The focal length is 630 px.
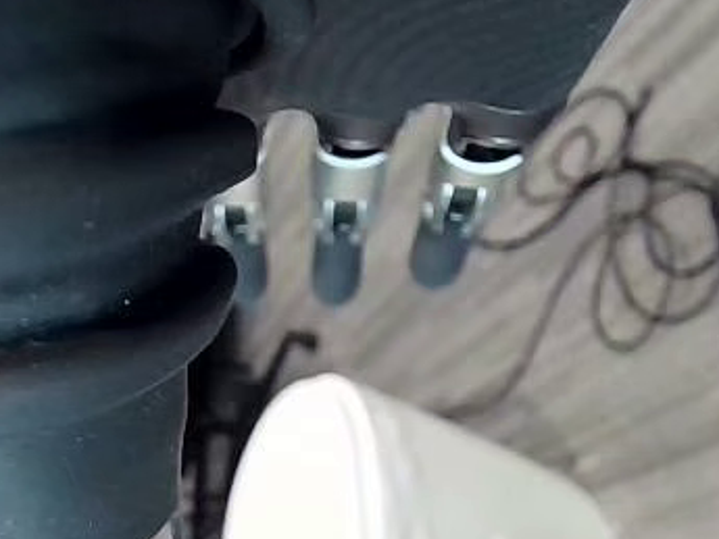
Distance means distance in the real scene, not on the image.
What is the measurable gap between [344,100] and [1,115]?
0.149 feet

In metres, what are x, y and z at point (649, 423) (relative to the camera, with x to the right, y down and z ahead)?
(0.336, 0.181, 0.746)

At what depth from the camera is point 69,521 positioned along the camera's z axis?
0.068 metres

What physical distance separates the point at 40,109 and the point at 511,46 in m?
0.052

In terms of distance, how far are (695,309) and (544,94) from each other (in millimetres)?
748

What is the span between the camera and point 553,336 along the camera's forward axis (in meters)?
0.914

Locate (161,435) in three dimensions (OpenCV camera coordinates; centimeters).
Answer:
(-2.3, 1.9, 7.0)

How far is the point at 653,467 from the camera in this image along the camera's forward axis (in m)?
0.726

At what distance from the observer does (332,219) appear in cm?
14.3

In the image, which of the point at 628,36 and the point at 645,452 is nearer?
the point at 645,452

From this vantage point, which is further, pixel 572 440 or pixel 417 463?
pixel 572 440

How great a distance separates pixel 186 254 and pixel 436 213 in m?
0.105

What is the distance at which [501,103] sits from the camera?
86 mm

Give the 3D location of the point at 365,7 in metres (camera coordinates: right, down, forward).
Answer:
(0.000, -0.026, 0.071)

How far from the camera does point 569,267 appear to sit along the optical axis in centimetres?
92.9

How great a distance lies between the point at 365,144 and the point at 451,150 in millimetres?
18

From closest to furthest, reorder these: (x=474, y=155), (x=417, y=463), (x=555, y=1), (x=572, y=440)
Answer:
(x=555, y=1)
(x=474, y=155)
(x=417, y=463)
(x=572, y=440)

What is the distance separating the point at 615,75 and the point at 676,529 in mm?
614

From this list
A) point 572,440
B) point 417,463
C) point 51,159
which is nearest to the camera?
point 51,159

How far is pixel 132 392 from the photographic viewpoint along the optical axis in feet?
0.189

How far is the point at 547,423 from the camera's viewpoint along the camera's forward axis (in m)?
0.877

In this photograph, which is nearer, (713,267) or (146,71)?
(146,71)

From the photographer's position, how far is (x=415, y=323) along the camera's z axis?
4.055 feet
